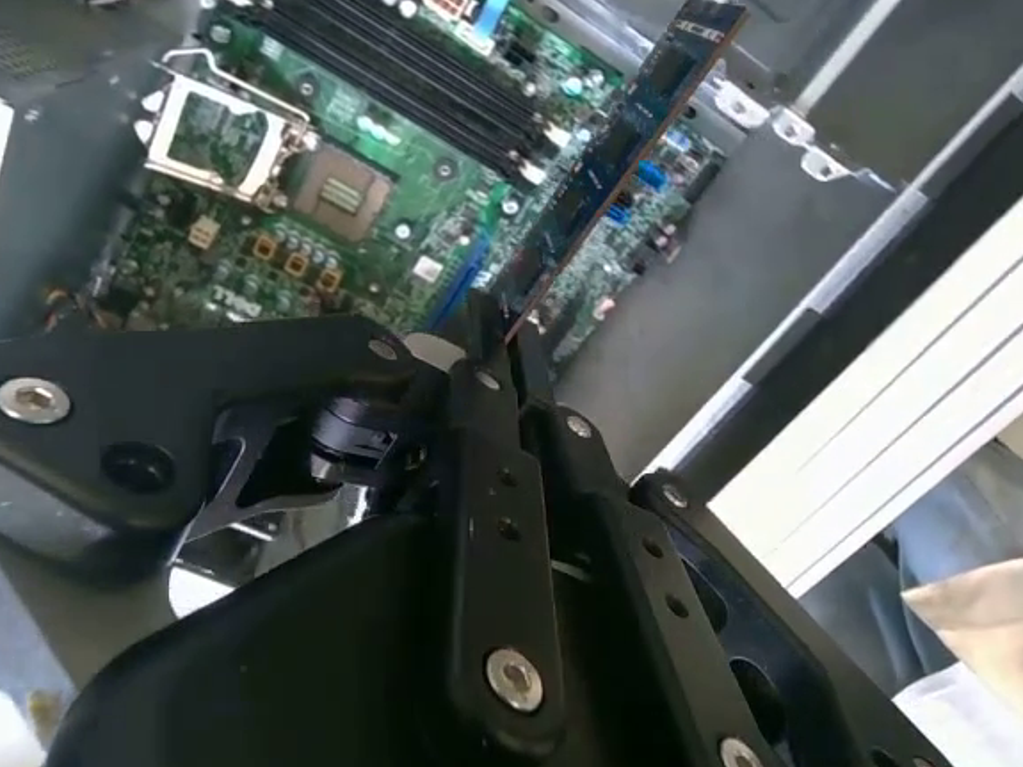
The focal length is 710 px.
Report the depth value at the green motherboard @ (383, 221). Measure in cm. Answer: Close to 36.6 cm.
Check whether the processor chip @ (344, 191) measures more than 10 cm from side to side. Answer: No.
